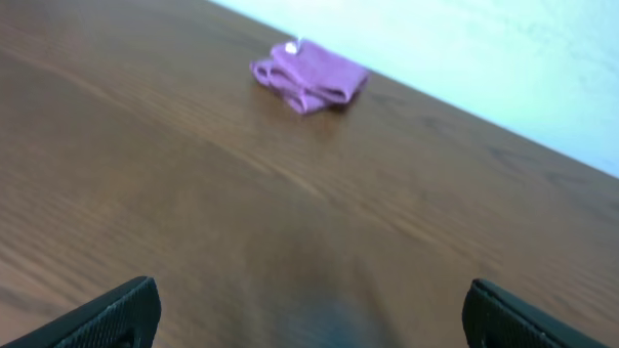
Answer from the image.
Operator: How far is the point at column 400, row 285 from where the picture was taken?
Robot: I'd say 282 mm.
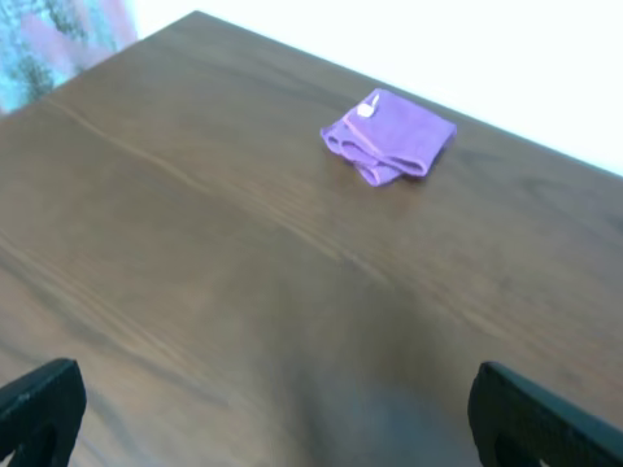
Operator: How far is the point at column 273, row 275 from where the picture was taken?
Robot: I'd say 416 mm.
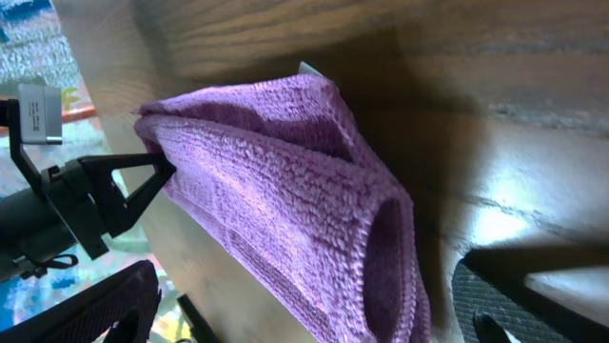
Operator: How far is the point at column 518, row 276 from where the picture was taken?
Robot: I'd say 82 mm.
